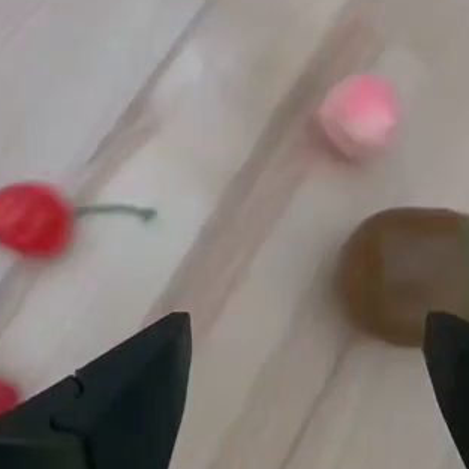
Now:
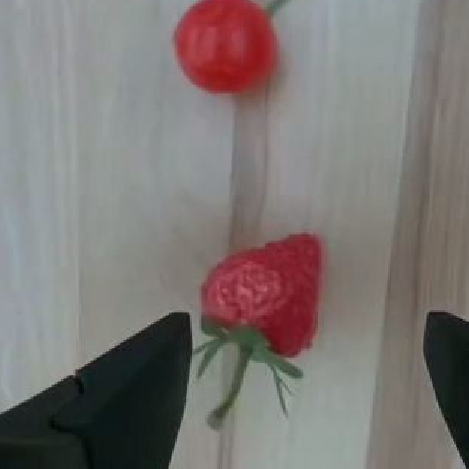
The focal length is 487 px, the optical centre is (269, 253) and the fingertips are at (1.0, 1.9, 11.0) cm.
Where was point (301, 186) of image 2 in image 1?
[38, 338]
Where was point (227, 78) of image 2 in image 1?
[15, 242]
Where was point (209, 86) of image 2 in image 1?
out of view
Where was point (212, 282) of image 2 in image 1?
out of view
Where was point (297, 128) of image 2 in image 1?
[56, 297]
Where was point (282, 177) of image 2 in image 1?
[22, 328]
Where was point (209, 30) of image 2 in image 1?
[20, 204]
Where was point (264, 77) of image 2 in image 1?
[49, 252]
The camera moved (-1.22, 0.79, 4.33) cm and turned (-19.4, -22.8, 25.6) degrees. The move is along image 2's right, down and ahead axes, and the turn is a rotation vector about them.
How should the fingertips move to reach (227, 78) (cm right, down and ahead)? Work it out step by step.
Match in image 1: (15, 242)
Lens distortion: small
Corrected for the turn = (15, 242) rotated by (19.4, 22.8, -25.6) degrees = (203, 148)
Disparity in y = 148 − 78 = 70 px
Pixels from centre = 148 − 253 = -105 px
Depth = (focal length × move down − pixels from centre × move ahead) / disparity = (487 × 0.79 − (-105) × 4.33) / 70 = (384.73 − (-454.65)) / 70 = 839.38 / 70 = 12.0 cm
Right of the camera = (x − centre x) × depth / focal length = (227 − 269) × 12.0 / 487 = -1.0 cm
Down from the camera = (y − centre y) × depth / focal length = (78 − 253) × 12.0 / 487 = -4.3 cm
From the fingertips = (right, down, depth) − fingertips = (-1.0, -4.3, 12.0) − (1.0, 1.9, 11.0) = (-2.0, -6.2, 1.0) cm
If I closed now, would that point be between the fingertips? no
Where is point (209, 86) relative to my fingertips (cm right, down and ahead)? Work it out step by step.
Match in image 1: out of view, so can't triangulate
Depth ≈ 11.9 cm
Right of the camera = (x − centre x) × depth / focal length = (209 − 269) × 11.9 / 487 = -1.5 cm
Down from the camera = (y − centre y) × depth / focal length = (86 − 253) × 11.9 / 487 = -4.1 cm
From the fingertips = (right, down, depth) − fingertips = (-1.5, -4.1, 11.9) − (1.0, 1.9, 11.0) = (-2.5, -6.0, 0.9) cm
If I closed now, would that point be between the fingertips? no
